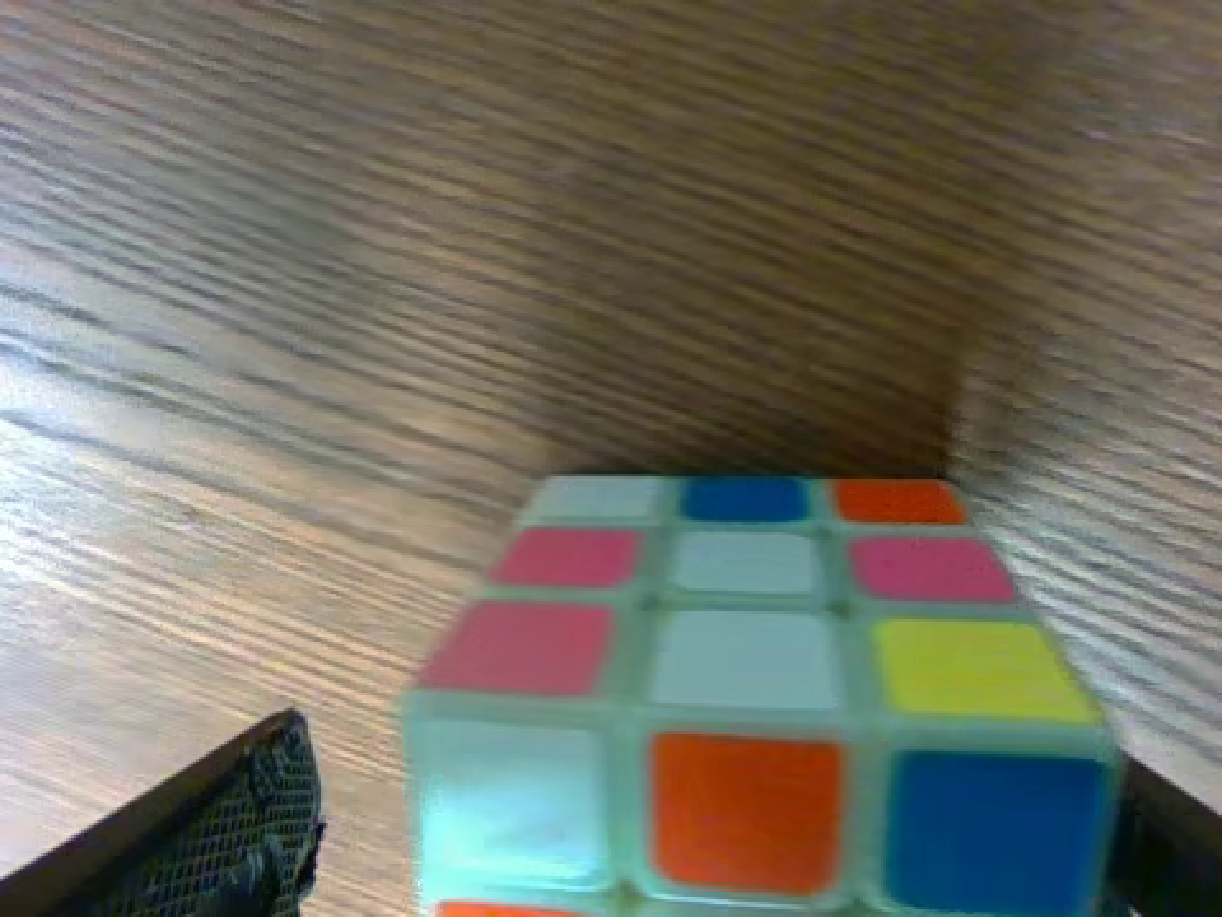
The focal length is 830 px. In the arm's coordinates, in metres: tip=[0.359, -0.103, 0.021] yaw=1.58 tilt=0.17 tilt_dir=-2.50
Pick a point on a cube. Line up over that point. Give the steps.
Cube: at (752, 709)
Spot straight below the gripper: (660, 627)
Gap right in the picture ≈ 0.012 m
Gap up in the picture ≈ 0.022 m, after correcting for the viewing angle (in raw pixels, the point is below the landing spot)
Picture right, in the arm's axes = (cos(yaw), sin(yaw)) = (cos(1.58), sin(1.58)) = (-0.009, 1.000)
Picture up, in the arm's axes = (-sin(yaw), cos(yaw)) = (-1.000, -0.009)
Move = gap right × picture right + gap up × picture up = 0.012 × (-0.009, 1.000) + 0.022 × (-1.000, -0.009) = (-0.022, 0.012) m
Target = tip + move = (0.359, -0.103) + (-0.022, 0.012) = (0.337, -0.091) m
Length of the move = √((-0.022)² + 0.012²) = 0.025 m
Already lined up (within 0.02 m)? 0.025 ≥ 0.02, so no
